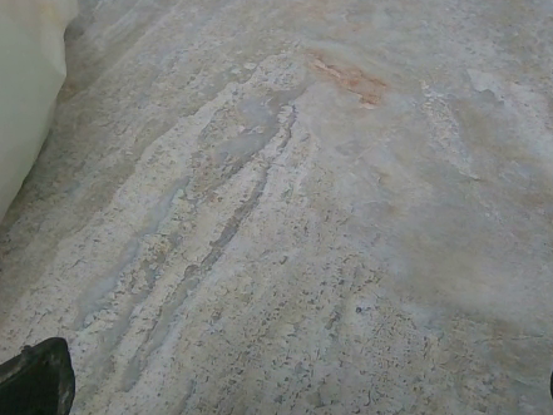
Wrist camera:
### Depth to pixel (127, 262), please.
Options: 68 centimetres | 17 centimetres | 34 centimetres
17 centimetres

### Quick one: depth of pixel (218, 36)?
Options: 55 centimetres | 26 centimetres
26 centimetres

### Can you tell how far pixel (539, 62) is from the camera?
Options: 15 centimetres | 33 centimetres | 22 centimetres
22 centimetres

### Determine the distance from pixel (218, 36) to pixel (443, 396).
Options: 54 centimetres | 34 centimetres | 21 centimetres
21 centimetres

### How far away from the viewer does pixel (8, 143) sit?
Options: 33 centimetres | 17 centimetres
17 centimetres

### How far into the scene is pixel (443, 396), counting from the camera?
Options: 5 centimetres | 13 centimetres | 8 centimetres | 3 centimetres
13 centimetres

